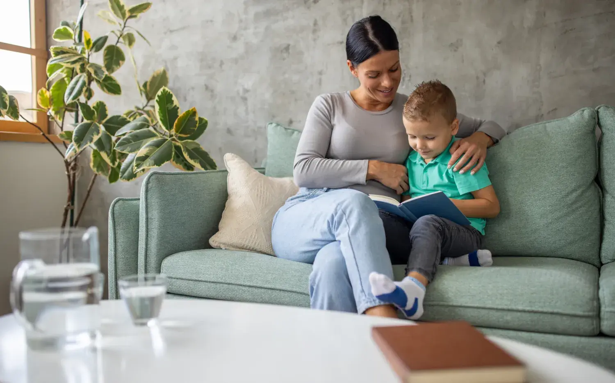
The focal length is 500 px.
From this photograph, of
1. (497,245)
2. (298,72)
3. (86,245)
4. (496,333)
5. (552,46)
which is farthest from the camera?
(298,72)

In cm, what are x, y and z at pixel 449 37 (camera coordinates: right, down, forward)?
(64, -69, 226)

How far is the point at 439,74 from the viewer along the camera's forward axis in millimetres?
2275

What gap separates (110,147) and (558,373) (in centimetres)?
215

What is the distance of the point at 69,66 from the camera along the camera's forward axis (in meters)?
2.44

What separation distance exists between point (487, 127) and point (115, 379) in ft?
5.30

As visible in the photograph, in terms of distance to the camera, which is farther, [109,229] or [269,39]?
[269,39]

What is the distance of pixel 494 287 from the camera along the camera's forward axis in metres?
1.29

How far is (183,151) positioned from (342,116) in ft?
2.68

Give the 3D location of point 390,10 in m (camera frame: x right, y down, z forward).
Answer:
(0.39, -0.85, 2.35)

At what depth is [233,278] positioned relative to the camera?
1.57 metres

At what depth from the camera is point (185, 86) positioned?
2756 mm

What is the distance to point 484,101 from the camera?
7.29ft

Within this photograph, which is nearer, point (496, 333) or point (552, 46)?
point (496, 333)

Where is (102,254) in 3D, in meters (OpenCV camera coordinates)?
(-1.20, 0.37, 2.92)

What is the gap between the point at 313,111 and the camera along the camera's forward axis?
188 cm

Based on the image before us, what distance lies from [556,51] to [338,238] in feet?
4.63

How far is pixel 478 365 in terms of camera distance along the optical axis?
1.85 ft

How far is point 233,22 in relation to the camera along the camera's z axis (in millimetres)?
2658

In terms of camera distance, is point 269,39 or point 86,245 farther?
point 269,39

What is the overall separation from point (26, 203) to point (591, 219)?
8.63 feet

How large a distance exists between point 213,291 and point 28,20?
88.9 inches

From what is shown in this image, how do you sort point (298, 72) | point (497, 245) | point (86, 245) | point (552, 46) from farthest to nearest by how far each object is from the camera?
point (298, 72) → point (552, 46) → point (497, 245) → point (86, 245)
